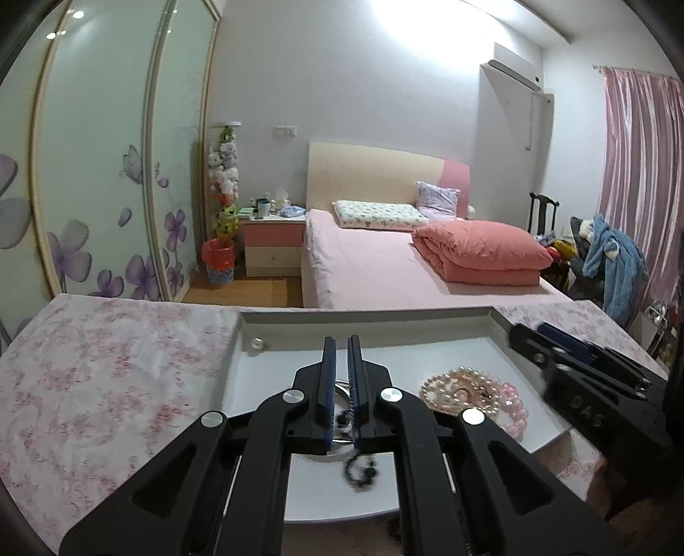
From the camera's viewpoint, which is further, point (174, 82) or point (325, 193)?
point (325, 193)

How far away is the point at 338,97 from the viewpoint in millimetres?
1772

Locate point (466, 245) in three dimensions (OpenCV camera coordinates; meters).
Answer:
(0.565, -0.148, 1.094)

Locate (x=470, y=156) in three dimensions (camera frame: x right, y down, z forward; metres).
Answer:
(1.253, -1.171, 2.134)

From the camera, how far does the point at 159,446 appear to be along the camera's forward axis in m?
0.14

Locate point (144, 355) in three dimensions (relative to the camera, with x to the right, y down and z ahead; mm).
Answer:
(-218, 85, 223)

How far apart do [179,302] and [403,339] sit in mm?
1730

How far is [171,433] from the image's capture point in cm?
15.4

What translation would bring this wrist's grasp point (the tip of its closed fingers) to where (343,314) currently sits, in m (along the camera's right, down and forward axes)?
(0.003, 0.005, 0.158)

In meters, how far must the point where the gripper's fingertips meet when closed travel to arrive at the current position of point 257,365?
0.15

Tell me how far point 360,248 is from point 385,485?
1.34m

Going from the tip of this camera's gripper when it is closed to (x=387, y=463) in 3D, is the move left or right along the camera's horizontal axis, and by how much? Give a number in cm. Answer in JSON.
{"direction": "right", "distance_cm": 3.5}

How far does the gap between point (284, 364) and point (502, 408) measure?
22.6 centimetres

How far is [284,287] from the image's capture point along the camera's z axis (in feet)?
6.15

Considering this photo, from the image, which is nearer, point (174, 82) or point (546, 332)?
point (546, 332)

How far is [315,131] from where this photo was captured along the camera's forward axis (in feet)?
6.14

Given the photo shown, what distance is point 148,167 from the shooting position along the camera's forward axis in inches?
39.99

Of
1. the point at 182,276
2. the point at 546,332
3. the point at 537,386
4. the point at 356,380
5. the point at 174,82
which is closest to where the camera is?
the point at 356,380

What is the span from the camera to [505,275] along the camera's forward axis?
116.0cm

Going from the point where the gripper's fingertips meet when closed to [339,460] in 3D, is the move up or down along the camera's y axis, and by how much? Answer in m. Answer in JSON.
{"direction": "down", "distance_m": 0.100}

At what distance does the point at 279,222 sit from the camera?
1810 millimetres

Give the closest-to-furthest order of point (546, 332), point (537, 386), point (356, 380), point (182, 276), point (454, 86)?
point (356, 380) → point (546, 332) → point (537, 386) → point (182, 276) → point (454, 86)

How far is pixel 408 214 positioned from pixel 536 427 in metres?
1.85

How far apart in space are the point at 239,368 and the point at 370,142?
2.15 m

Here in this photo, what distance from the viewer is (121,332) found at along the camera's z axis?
0.798ft

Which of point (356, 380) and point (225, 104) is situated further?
point (225, 104)

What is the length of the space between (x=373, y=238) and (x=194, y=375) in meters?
1.50
